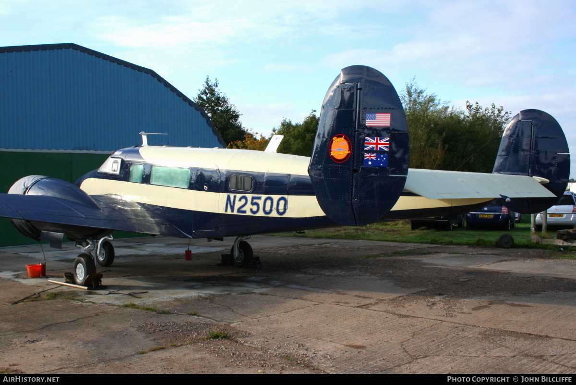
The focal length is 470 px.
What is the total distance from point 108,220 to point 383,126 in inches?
255

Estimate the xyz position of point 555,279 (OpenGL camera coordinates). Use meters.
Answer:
(6.06, -1.97, -10.59)

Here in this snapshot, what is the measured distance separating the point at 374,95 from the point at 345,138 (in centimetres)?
87

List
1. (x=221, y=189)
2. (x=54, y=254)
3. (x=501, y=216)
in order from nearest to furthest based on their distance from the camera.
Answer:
(x=221, y=189) → (x=54, y=254) → (x=501, y=216)

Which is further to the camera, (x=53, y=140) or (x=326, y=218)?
(x=53, y=140)

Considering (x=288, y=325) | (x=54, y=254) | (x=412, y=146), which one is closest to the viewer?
(x=288, y=325)

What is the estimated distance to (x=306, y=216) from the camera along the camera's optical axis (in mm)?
9633

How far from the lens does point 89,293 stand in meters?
9.57

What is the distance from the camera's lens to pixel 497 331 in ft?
22.0

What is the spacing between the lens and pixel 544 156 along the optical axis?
1208 cm

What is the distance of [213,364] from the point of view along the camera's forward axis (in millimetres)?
5523

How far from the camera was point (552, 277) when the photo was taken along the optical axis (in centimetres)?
1081

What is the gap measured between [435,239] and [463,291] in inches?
370

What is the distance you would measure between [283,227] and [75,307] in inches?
168

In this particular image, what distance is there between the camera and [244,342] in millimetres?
6367

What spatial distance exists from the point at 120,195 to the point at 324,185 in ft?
20.3

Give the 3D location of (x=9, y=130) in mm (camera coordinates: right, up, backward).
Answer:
(-10332, 2282, -17328)

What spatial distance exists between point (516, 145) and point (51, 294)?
11770 mm

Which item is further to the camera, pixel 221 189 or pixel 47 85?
pixel 47 85

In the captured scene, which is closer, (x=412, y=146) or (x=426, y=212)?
(x=426, y=212)

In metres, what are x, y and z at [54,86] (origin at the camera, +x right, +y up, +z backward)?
(-9.27, 4.20, -18.56)

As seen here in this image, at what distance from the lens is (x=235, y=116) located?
6938cm

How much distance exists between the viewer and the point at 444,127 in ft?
127
